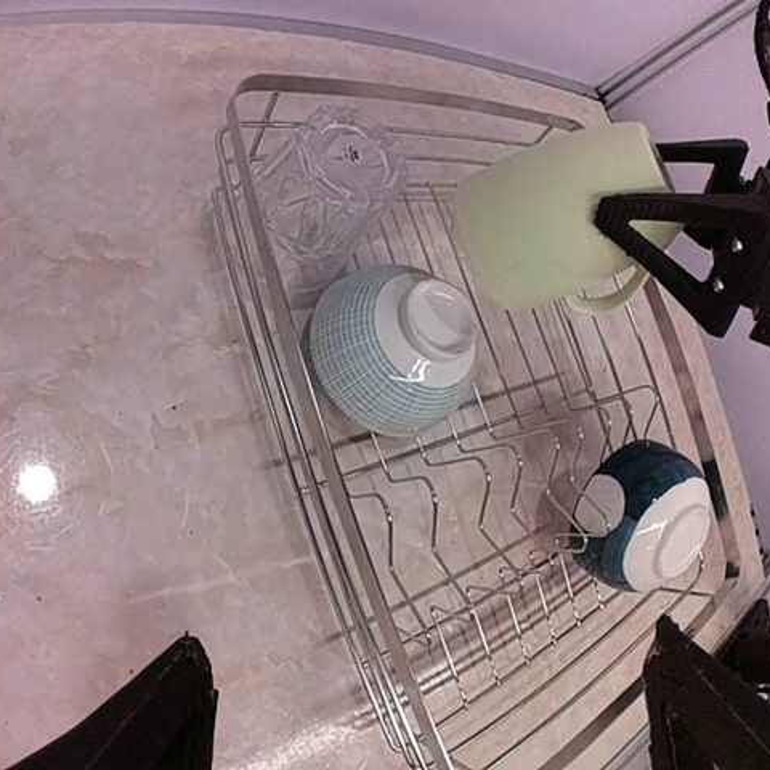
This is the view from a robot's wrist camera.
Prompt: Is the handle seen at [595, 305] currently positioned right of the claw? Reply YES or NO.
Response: YES

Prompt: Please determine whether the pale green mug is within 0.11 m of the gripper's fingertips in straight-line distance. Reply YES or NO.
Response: NO

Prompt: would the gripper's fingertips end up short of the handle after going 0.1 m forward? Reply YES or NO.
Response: YES

